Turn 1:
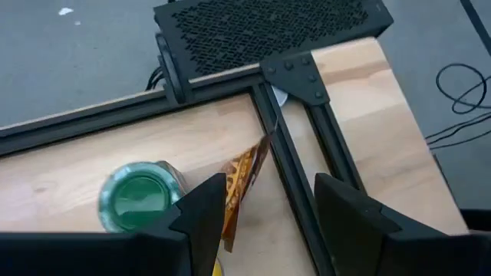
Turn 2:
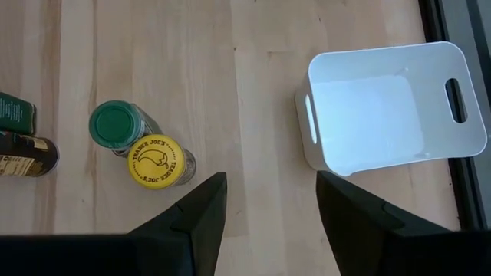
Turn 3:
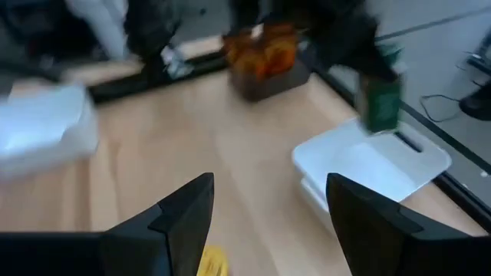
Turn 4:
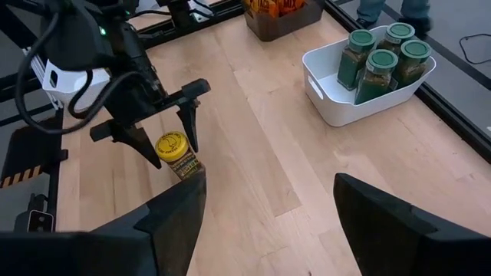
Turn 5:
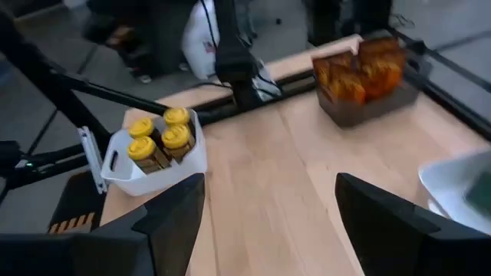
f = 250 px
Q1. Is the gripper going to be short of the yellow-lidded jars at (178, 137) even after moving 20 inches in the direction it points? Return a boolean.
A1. False

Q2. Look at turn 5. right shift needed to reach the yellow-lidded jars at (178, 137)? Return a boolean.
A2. False

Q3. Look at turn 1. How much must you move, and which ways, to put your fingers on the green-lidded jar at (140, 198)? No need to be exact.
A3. 3 inches to the left; 1 inch down; 1 inch forward

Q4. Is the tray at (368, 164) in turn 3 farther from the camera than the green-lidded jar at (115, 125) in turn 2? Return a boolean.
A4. True

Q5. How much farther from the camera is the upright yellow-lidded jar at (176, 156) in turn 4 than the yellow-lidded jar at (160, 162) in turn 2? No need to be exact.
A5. 6 inches

